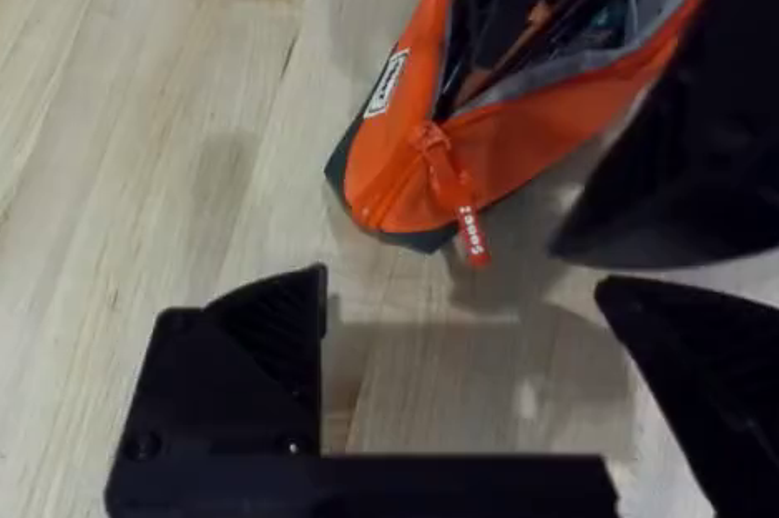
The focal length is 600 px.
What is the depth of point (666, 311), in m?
0.147
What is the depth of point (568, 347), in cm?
31.0
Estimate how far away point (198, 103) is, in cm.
36.4
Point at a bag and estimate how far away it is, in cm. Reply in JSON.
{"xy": [437, 153], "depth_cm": 25.7}
